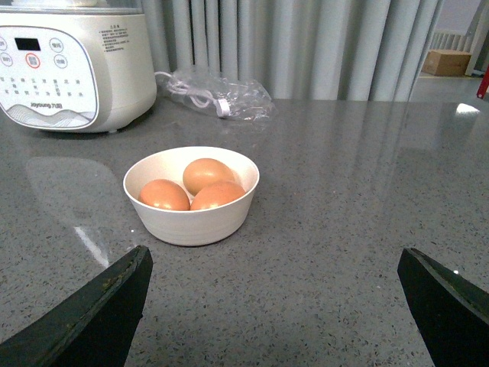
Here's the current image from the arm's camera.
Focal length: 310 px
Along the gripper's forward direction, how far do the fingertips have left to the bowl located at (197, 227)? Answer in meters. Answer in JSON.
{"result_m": 0.112}
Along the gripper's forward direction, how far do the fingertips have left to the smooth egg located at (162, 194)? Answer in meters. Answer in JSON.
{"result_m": 0.141}
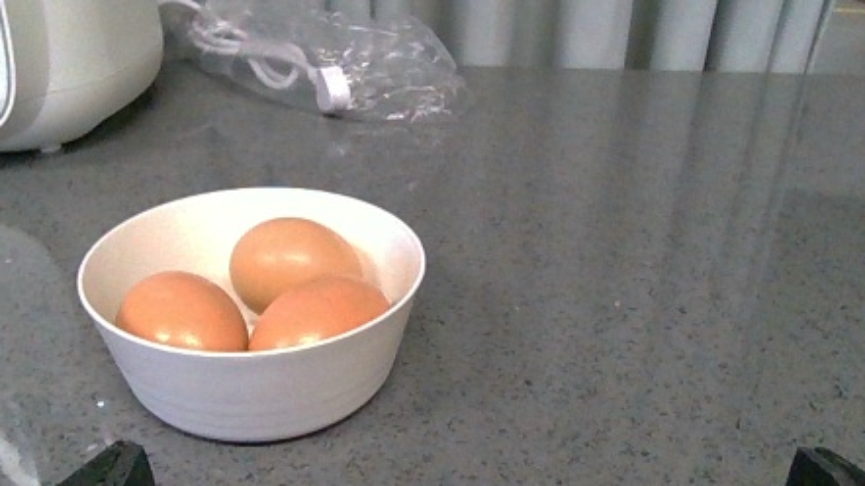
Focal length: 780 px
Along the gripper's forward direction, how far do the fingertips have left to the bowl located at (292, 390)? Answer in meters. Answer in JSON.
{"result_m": 0.114}
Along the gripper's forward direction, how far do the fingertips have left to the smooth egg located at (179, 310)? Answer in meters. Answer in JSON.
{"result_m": 0.141}
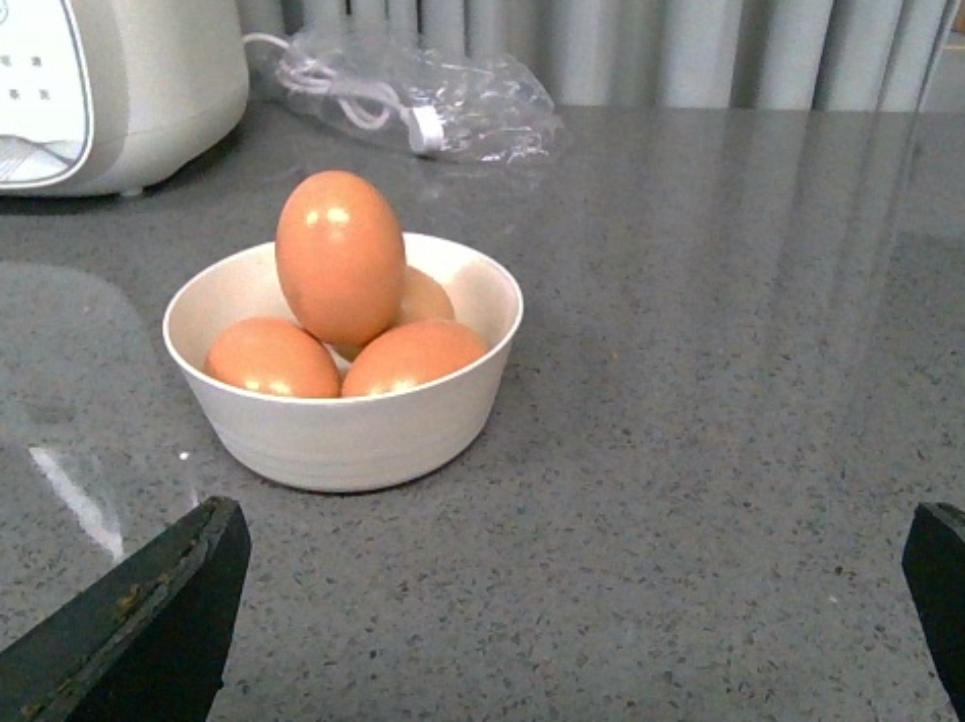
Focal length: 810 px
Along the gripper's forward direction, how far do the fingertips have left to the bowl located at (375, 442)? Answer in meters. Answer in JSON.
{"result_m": 0.115}
